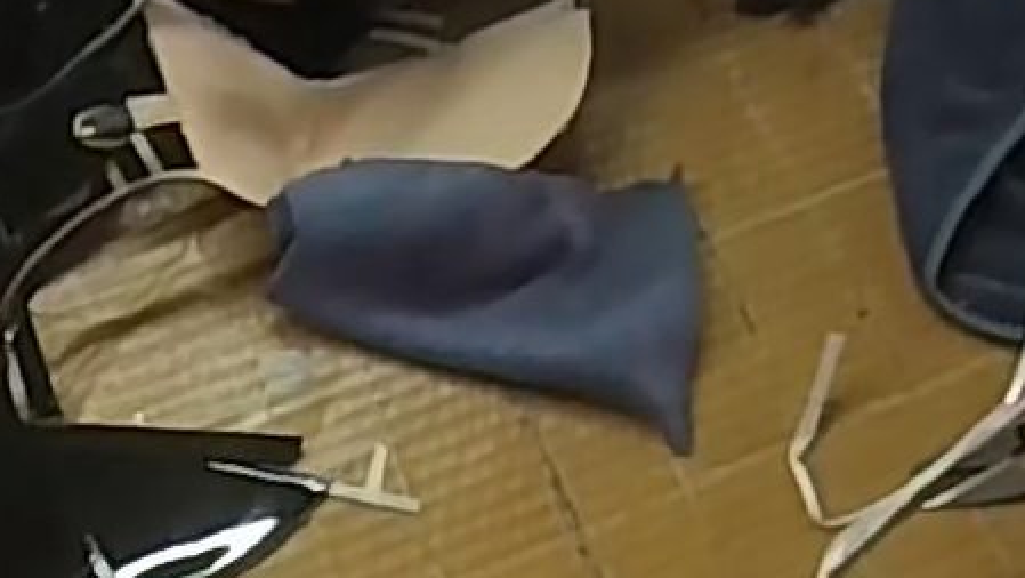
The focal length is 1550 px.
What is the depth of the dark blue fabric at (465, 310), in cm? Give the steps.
Endpoints: (268, 286), (702, 318)
True size ≈ 14.2 cm
Apparent size = √((702 − 268)² + (318 − 286)²) = 435 px
Depth = focal length × true size ÷ apparent size = 1550 × 14.2 ÷ 435 = 50.6 cm
